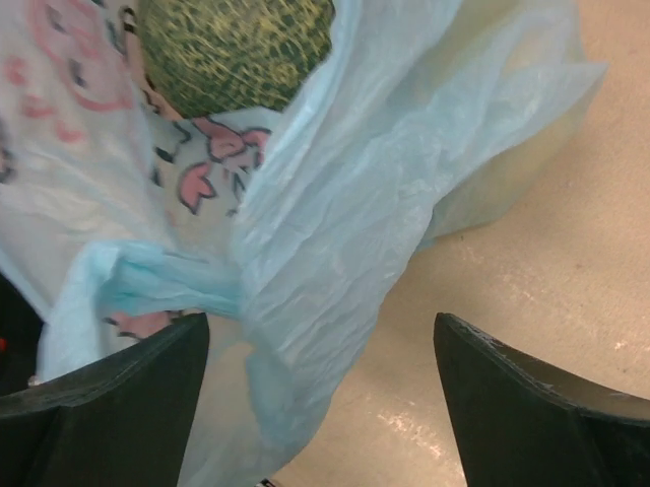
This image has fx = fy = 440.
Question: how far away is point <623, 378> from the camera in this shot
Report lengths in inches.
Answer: Around 8.6 in.

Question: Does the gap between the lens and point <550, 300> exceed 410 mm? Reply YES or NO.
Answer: NO

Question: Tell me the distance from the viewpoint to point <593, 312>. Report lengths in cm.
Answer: 22.4 cm, roughly.

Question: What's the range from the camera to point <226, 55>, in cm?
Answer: The camera is 18.3 cm from point <226, 55>.

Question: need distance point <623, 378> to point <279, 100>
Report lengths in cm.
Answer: It's about 21.5 cm.

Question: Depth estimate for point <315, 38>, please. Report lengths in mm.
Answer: It's about 174 mm away.

